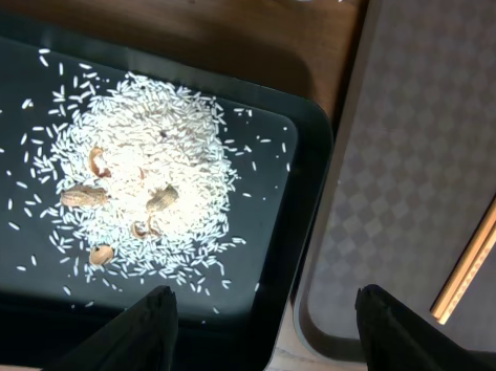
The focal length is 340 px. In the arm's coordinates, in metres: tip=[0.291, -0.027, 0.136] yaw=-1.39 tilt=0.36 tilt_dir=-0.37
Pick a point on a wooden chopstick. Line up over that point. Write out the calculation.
Wooden chopstick: at (447, 299)
Where the gripper would land: (223, 201)
Gap right in the image ≈ 0.180 m
Gap up in the image ≈ -0.087 m
Image right, in the arm's axes = (cos(yaw), sin(yaw)) = (cos(-1.39), sin(-1.39)) = (0.180, -0.984)
Image up, in the arm's axes = (-sin(yaw), cos(yaw)) = (0.984, 0.180)
Move = gap right × image right + gap up × image up = 0.180 × (0.180, -0.984) + (-0.087) × (0.984, 0.180) = (-0.053, -0.193) m
New position = tip + move = (0.291, -0.027) + (-0.053, -0.193) = (0.238, -0.220) m
Length of the move = √((-0.053)² + (-0.193)²) = 0.200 m
Lined up to begin with (within 0.02 m)? 0.200 ≥ 0.02, so no
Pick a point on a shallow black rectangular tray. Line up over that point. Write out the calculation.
Shallow black rectangular tray: at (4, 322)
Where the gripper would land: (223, 201)
Gap right in the image ≈ -0.139 m
Gap up in the image ≈ -0.073 m
Image right, in the arm's axes = (cos(yaw), sin(yaw)) = (cos(-1.39), sin(-1.39)) = (0.180, -0.984)
Image up, in the arm's axes = (-sin(yaw), cos(yaw)) = (0.984, 0.180)
Move = gap right × image right + gap up × image up = -0.139 × (0.180, -0.984) + (-0.073) × (0.984, 0.180) = (-0.097, 0.124) m
New position = tip + move = (0.291, -0.027) + (-0.097, 0.124) = (0.194, 0.097) m
Length of the move = √((-0.097)² + 0.124²) = 0.157 m
Lined up to begin with (within 0.02 m)? 0.157 ≥ 0.02, so no
